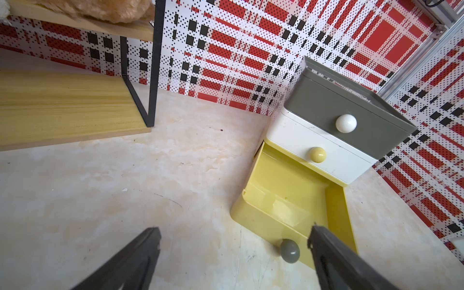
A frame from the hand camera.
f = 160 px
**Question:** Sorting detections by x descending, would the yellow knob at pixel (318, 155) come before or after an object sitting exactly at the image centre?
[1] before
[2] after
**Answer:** [1]

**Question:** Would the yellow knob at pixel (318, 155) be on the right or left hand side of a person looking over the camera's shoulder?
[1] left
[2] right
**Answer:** [2]

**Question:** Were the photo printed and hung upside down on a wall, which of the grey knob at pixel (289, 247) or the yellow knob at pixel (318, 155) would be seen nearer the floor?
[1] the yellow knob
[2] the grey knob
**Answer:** [1]

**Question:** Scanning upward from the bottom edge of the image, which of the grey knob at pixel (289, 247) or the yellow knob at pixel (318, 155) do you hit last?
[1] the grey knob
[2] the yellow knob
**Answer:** [2]

